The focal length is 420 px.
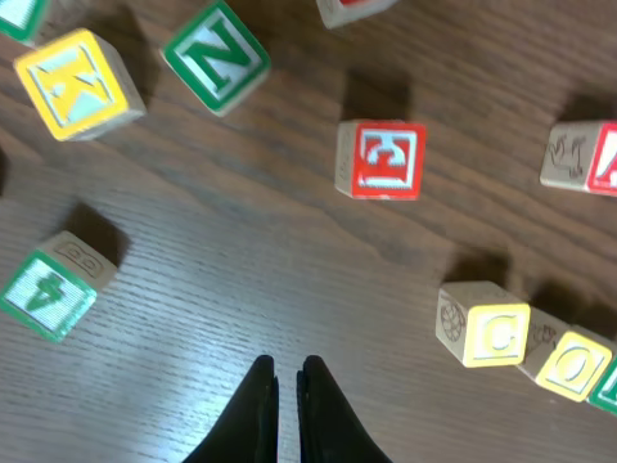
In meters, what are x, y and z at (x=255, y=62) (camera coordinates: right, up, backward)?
(-0.020, 0.062, -0.152)

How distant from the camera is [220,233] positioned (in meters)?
0.194

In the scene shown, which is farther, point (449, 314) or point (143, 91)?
point (449, 314)

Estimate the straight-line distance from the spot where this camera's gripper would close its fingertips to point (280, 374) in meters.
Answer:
0.127

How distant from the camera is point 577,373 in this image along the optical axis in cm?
20.6

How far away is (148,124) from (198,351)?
0.111 metres

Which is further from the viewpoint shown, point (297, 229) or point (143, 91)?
point (297, 229)

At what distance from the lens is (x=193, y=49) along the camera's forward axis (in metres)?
0.147

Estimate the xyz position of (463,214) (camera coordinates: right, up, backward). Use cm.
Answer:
(7.6, 0.9, -21.1)

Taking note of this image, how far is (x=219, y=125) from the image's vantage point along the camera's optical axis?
7.22 inches

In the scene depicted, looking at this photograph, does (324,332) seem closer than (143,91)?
No

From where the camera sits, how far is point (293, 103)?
18.6 centimetres

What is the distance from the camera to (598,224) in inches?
8.81

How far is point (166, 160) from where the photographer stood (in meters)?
0.183

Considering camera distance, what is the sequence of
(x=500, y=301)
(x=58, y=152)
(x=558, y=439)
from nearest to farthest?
(x=58, y=152)
(x=500, y=301)
(x=558, y=439)

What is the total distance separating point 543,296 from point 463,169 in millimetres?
85

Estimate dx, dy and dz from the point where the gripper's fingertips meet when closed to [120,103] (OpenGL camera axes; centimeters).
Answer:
(-6.2, 8.0, -5.2)

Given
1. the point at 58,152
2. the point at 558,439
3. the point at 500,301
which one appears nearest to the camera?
the point at 58,152

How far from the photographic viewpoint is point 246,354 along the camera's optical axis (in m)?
0.210

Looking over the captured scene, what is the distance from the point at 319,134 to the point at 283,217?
1.65 inches

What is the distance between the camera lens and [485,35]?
19.3 centimetres

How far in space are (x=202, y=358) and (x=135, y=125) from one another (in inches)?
4.56

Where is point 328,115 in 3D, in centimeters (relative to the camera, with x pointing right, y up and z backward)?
(0.9, 5.3, -19.0)

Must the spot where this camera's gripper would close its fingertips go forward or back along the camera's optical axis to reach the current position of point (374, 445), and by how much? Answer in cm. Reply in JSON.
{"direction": "back", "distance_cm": 3.6}

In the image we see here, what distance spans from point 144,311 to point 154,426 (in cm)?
6.4

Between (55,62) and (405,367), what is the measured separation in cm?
21.0

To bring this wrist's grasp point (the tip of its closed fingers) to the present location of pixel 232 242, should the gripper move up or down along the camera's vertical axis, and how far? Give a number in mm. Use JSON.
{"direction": "up", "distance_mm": 29}
